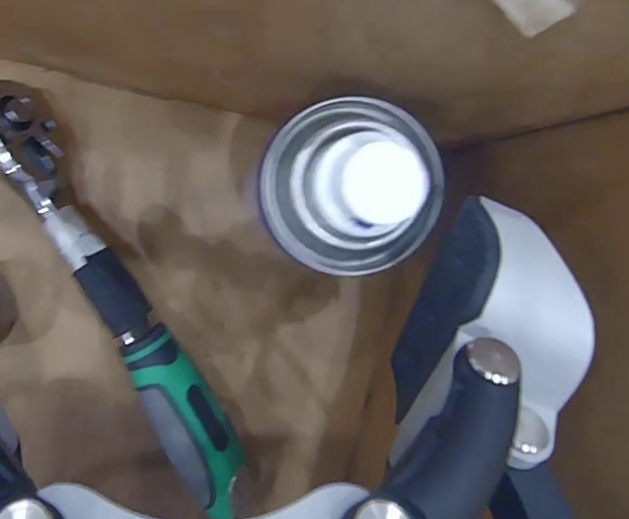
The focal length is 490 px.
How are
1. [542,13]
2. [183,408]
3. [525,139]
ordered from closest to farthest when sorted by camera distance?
[542,13]
[525,139]
[183,408]

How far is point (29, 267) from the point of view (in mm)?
199

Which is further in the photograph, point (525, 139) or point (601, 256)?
point (525, 139)

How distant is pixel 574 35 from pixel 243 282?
6.25 inches

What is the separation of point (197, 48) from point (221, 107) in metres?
0.07

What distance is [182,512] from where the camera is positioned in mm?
226

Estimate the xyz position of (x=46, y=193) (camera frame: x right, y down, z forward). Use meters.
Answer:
(-0.105, -0.022, 0.176)

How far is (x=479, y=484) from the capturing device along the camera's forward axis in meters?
0.07

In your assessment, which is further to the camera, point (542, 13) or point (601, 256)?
point (601, 256)

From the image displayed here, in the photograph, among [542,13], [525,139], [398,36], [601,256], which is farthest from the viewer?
[525,139]

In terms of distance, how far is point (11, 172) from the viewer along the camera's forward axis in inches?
6.64

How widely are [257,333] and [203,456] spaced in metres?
0.05

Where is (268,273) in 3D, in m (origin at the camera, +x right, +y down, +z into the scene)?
(-0.021, 0.008, 0.217)

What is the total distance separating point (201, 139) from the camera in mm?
203

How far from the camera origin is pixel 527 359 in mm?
88

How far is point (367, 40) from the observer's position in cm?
10.5

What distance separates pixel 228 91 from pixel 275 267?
0.264 ft

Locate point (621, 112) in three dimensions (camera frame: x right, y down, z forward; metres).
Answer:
(0.072, -0.034, 0.121)

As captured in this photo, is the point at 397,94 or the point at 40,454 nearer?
the point at 397,94

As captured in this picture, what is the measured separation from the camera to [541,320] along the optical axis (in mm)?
89

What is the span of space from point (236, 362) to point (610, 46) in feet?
0.59

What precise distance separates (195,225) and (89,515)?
0.15 metres

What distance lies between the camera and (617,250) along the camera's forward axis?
0.12 meters
